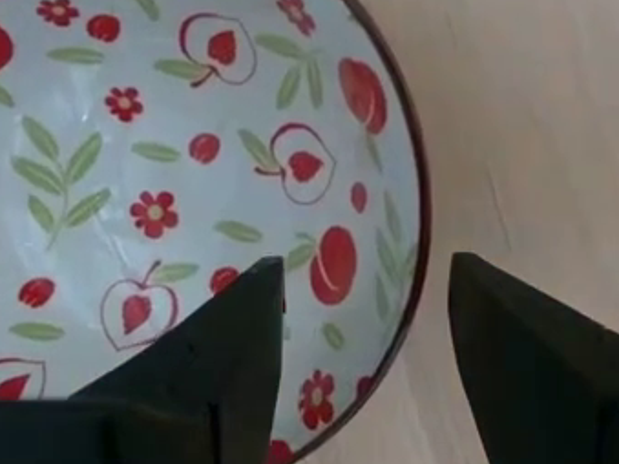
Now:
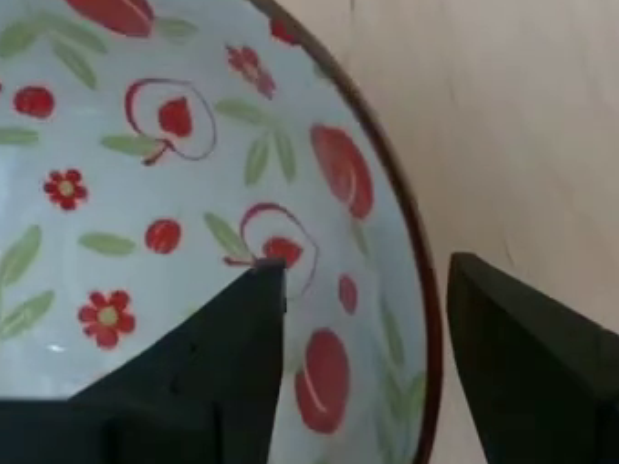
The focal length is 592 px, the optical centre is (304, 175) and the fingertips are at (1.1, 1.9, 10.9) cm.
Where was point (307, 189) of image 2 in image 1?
[331, 112]
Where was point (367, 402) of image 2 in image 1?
[369, 278]
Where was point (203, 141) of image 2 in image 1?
[244, 69]
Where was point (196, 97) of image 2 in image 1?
[241, 31]
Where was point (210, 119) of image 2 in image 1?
[252, 50]
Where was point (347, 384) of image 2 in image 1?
[354, 266]
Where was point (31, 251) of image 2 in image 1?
[93, 154]
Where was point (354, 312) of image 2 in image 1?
[363, 211]
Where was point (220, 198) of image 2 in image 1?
[254, 117]
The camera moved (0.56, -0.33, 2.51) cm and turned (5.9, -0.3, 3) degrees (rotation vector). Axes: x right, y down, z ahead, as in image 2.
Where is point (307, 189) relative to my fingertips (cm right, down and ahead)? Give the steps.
Same point in image 1: (331, 112)
Lens distortion: small
Corrected for the turn = (331, 112) rotated by (-5.9, 0.3, -3) degrees = (332, 172)
Disparity in x = 332 - 307 = 25 px
Pixels from centre = 332 - 304 = 28 px
Depth = (focal length * move right - pixels from centre * move ahead) / disparity = (592 * 0.56 - 28 * 2.51) / 25 = (331.52 - 70.28) / 25 = 261.24 / 25 = 10.4 cm
Right of the camera = (x - centre x) * depth / focal length = (307 - 304) * 10.4 / 592 = 0.1 cm
Down from the camera = (y - centre y) * depth / focal length = (189 - 175) * 10.4 / 592 = 0.2 cm
From the fingertips = (right, down, depth) - fingertips = (0.1, 0.2, 10.4) - (1.1, 1.9, 10.9) = (-1.0, -1.7, -0.5) cm
Between the fingers? maybe
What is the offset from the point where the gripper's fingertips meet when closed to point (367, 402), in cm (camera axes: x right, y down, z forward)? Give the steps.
Same point in image 1: (369, 278)
Lens distortion: small
Corrected for the turn = (369, 278) rotated by (-5.9, 0.3, -3) degrees = (381, 338)
Disparity in y = 338 - 402 = -64 px
Pixels from centre = 338 - 175 = 163 px
Depth = (focal length * move down - pixels from centre * move ahead) / disparity = (592 * (-0.33) - 163 * 2.51) / (-64) = (-195.36 - 409.13) / (-64) = -604.49 / (-64) = 9.4 cm
Right of the camera = (x - centre x) * depth / focal length = (367 - 304) * 9.4 / 592 = 1.0 cm
Down from the camera = (y - centre y) * depth / focal length = (402 - 175) * 9.4 / 592 = 3.6 cm
From the fingertips = (right, down, depth) - fingertips = (1.0, 3.6, 9.4) - (1.1, 1.9, 10.9) = (-0.1, 1.7, -1.5) cm
Between the fingers? maybe
